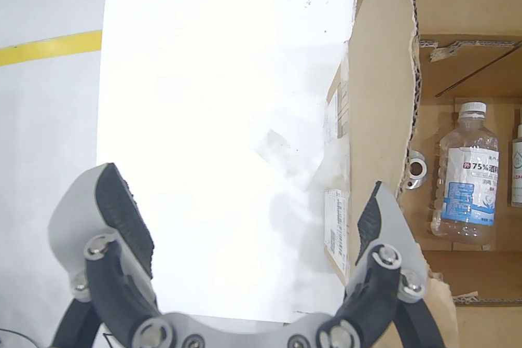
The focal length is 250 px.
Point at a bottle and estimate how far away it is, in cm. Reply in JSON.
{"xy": [464, 208], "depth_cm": 29.2}
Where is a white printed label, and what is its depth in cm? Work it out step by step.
Position in the image: (471, 185)
Endpoints: (467, 222), (475, 147)
Apparent size = √((475 − 467)² + (222 − 147)²) = 75 px
Physical size ≈ 9.2 cm
Depth = focal length × physical size ÷ apparent size = 250 × 9.2 ÷ 75 = 30.7 cm
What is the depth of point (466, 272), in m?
0.257
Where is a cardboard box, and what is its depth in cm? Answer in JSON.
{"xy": [496, 29], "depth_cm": 20.1}
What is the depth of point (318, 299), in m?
0.369
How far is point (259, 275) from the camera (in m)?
0.384
